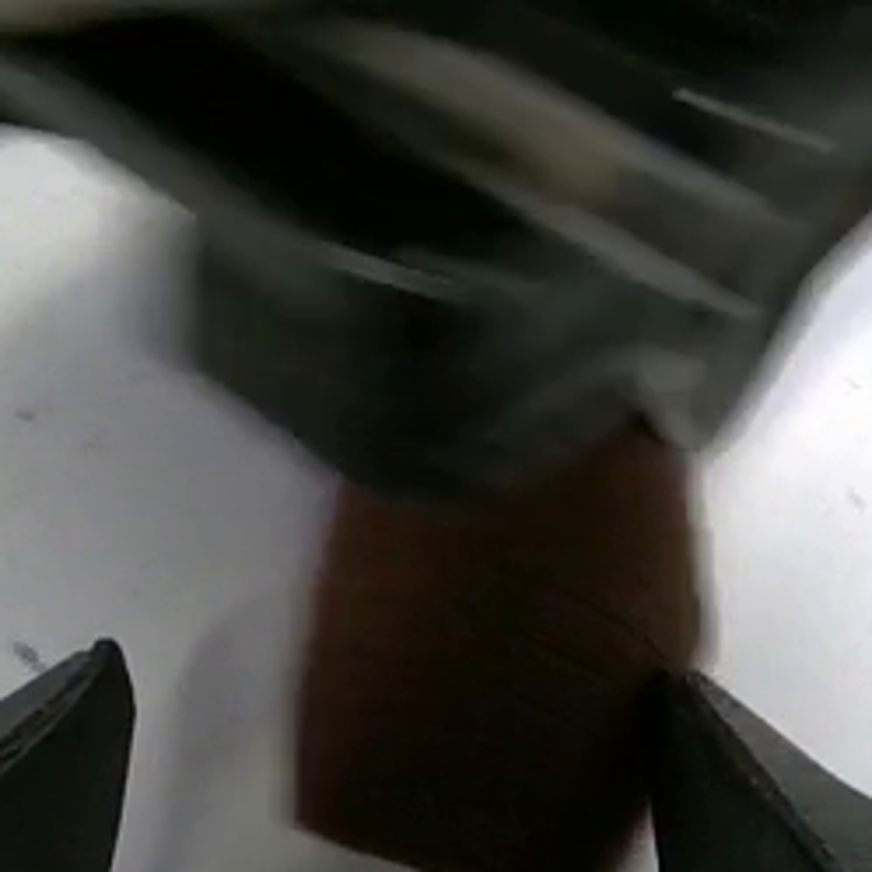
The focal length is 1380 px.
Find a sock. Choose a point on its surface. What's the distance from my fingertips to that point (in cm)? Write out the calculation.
Where the fingertips would meet: at (388, 694), depth ≈ 14.9 cm
Sock: at (485, 681), depth ≈ 13.9 cm
Ahead = object depth - fingertip depth = 13.9 - 14.9 = -1.0 cm
Right of the fingertips ≈ 1.0 cm
Down from the fingertips ≈ -0.3 cm
Distance = sqrt(ahead^2 + right^2 + down^2) = sqrt((-1.0)^2 + 1.0^2 + (-0.3)^2) = 1.4 cm
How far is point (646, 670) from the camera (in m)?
0.14
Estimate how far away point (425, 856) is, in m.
0.14
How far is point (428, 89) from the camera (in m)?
0.07
